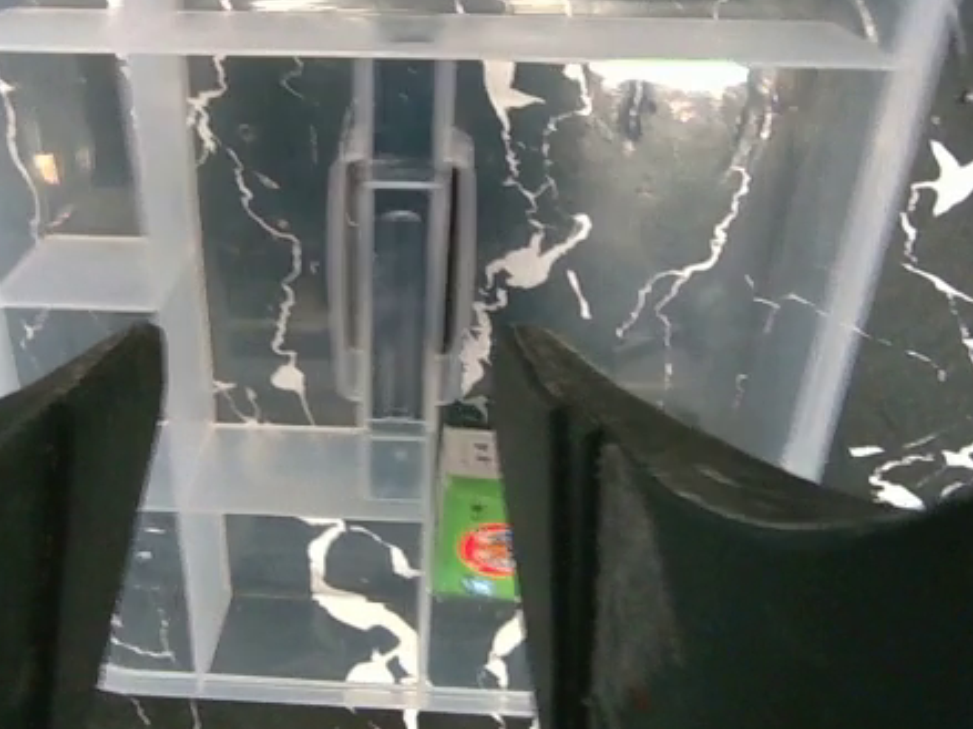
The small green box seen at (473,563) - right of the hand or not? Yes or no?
yes
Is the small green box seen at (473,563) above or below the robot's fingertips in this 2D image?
below
